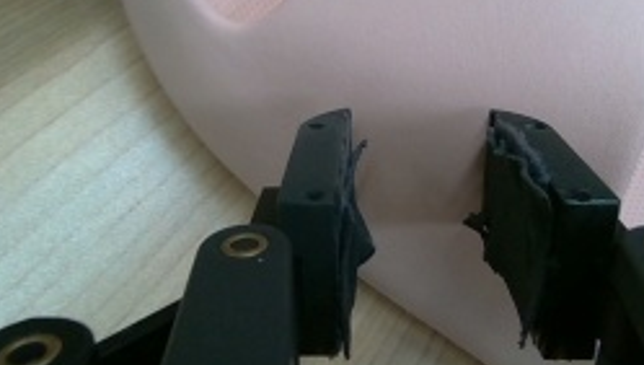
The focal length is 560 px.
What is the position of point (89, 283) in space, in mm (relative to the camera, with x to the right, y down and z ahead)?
(-52, 22, 131)

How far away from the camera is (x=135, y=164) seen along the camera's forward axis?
0.142 m

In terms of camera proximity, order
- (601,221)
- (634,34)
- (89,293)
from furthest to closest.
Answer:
(89,293)
(634,34)
(601,221)

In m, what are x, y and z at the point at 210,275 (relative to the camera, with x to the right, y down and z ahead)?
(-0.013, 0.011, 0.070)

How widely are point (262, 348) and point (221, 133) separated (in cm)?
8.6

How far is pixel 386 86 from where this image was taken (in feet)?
0.397

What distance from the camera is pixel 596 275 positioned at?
7.7 cm

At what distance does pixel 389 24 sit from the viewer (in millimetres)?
123

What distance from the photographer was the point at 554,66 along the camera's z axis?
4.33 inches

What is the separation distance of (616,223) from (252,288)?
1.95 inches

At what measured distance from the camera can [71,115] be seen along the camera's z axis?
14.1cm

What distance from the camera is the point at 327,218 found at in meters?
0.076

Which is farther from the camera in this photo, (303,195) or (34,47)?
(34,47)

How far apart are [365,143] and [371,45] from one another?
22 mm

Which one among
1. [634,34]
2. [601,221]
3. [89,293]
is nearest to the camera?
[601,221]

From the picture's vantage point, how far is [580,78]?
0.108 m

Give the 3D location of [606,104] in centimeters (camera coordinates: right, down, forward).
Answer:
(5.6, -1.5, 10.5)

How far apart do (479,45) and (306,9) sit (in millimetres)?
41

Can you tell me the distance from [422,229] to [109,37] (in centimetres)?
9.5

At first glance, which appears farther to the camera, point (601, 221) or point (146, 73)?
point (146, 73)

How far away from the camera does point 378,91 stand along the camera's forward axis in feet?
0.400

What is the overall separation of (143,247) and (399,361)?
2.74 inches
